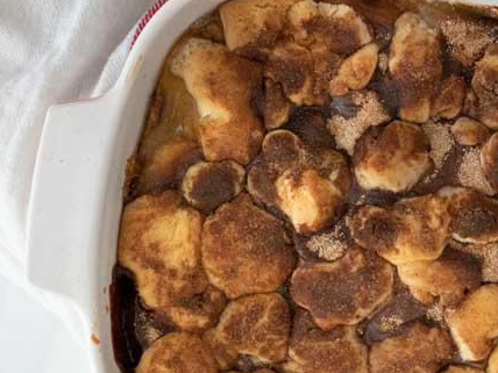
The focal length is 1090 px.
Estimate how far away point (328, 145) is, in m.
0.45
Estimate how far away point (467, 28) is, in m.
0.45
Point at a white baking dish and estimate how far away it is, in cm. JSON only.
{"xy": [112, 140], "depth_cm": 42.8}
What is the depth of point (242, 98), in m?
0.44
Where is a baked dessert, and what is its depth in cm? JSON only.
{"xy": [372, 241], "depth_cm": 43.8}
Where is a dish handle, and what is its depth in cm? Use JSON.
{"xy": [68, 207], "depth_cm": 42.3}
